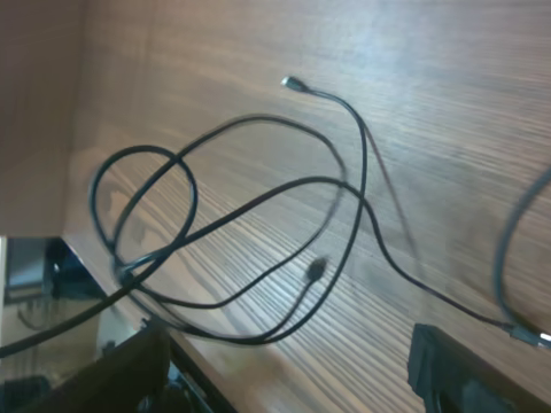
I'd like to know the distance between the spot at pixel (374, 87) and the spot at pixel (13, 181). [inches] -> 28.9 in
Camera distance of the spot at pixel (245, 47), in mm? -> 407 mm
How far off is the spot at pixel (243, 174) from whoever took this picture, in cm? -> 41.6 cm
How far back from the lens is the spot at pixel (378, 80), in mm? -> 299 mm
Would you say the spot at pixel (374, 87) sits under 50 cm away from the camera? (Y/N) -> Y
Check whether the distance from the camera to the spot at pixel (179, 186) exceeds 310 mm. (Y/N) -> Y
